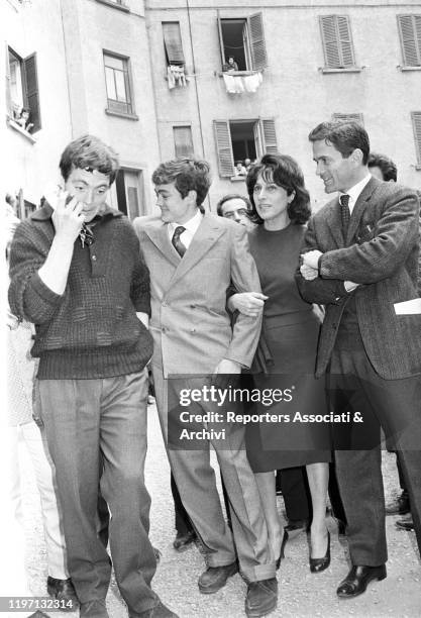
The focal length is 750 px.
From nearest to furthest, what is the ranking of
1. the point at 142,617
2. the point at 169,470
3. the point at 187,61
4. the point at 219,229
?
the point at 142,617, the point at 219,229, the point at 169,470, the point at 187,61

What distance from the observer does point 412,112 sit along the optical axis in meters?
16.6

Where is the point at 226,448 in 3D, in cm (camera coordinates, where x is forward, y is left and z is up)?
(305, -7, -57)

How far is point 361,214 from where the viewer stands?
2.99 m

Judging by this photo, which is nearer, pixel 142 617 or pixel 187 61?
pixel 142 617

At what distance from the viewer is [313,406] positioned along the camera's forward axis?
3.28 metres

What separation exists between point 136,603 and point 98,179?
60.3 inches

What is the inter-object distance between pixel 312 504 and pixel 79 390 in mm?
1438

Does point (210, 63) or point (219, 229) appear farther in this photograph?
point (210, 63)

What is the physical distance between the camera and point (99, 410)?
108 inches

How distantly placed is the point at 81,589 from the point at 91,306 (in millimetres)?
1027

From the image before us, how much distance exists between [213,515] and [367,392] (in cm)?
83

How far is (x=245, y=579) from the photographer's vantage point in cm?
300

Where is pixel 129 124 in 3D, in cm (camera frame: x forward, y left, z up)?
(1524, 164, 374)

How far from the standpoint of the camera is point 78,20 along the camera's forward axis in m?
14.3

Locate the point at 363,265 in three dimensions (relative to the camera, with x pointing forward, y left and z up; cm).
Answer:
(277, -57, 16)

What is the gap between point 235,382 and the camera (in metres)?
3.11

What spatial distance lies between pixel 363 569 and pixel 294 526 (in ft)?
2.76

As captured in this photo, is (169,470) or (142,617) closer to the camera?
(142,617)

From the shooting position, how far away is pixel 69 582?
125 inches

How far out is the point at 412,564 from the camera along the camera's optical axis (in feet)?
10.7

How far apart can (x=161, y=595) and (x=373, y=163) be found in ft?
7.69

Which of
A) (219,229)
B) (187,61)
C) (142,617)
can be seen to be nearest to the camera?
(142,617)
